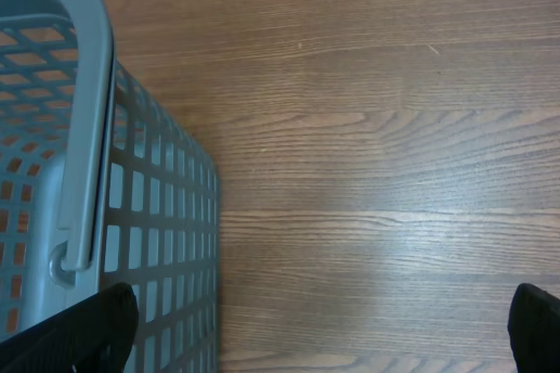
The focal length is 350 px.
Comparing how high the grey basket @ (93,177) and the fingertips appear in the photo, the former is higher.
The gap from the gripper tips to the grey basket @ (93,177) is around 12 centimeters.
